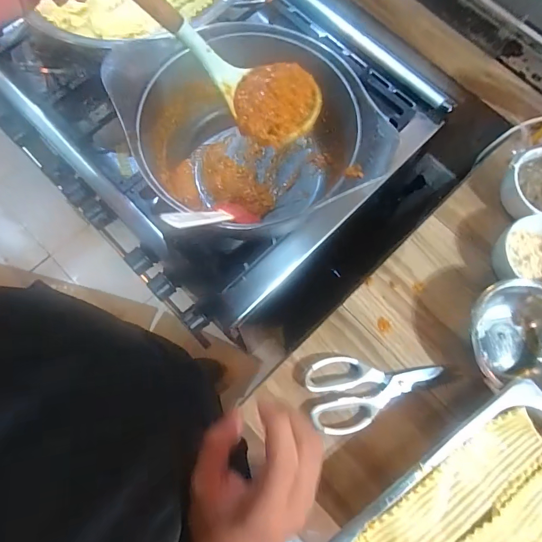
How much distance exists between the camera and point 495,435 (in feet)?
1.48

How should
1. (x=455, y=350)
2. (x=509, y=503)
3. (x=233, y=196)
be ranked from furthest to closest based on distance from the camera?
(x=233, y=196)
(x=455, y=350)
(x=509, y=503)

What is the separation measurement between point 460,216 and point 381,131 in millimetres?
204

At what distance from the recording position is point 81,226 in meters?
1.48

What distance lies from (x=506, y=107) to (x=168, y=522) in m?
0.73

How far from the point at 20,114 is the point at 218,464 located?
2.479 ft

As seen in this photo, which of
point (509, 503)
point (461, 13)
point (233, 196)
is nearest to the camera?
point (509, 503)

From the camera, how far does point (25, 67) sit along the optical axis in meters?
0.71

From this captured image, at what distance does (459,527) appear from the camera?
16.71 inches

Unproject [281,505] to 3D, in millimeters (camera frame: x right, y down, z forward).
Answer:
(7, 160, 260)

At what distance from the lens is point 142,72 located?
0.51 m

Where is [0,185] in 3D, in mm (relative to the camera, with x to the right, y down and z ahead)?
(-1087, -344, 1532)

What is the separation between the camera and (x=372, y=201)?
85.8cm

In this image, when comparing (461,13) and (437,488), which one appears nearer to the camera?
(437,488)

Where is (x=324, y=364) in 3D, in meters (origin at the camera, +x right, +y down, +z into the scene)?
(0.070, 0.122, 0.497)

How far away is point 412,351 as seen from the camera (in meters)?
0.52

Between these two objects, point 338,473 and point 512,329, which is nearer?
point 338,473

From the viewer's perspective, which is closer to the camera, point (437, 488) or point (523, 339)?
point (437, 488)

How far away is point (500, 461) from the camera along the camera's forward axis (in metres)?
0.45

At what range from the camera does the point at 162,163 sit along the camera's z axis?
0.55 m

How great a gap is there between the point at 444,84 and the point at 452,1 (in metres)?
0.13

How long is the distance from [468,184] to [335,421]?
0.40m

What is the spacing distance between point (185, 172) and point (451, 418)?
51.6cm
